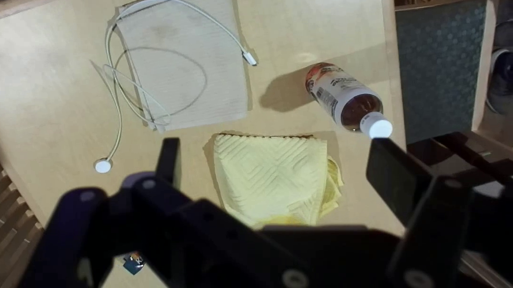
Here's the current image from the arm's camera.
Input: Keeping the round white puck where it is, which way must the pale folded cloth at (x=209, y=103) be moved to reach it, right or left?
Output: Left.
Input: Keeping the small plug where it is, which way must the drink bottle be moved to reach it, right or left?
Output: Left.
Input: In the camera image, is the yellow cloth at (x=271, y=174) up or down from the drink bottle?
Output: Down.
Input: The yellow cloth at (x=271, y=174) needs to end up where the pale folded cloth at (x=209, y=103) is; how far left/right, up/down and forward/back should it go by the camera's axes?
Output: Left 11.2 centimeters, up 12.9 centimeters, back 2.6 centimeters.
